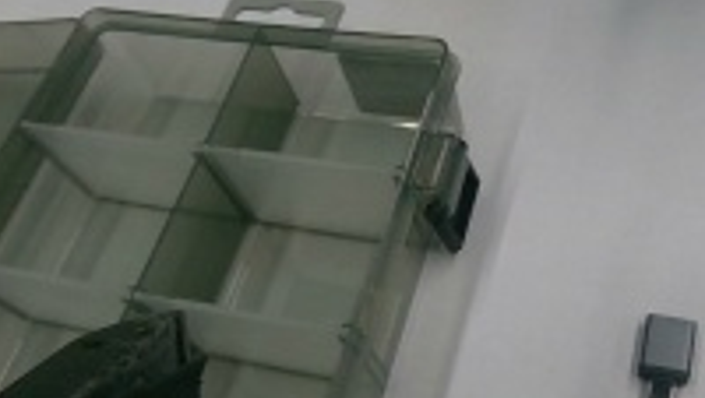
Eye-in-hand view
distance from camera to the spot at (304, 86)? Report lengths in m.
Approx. 0.280 m
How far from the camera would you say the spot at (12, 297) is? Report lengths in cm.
Approx. 25.6 cm
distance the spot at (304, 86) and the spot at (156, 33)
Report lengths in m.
Approx. 0.050 m
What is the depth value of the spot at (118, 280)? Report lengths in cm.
Approx. 27.5 cm
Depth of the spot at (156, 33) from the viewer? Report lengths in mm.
Approx. 280 mm
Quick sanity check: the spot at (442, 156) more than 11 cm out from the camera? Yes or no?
Yes
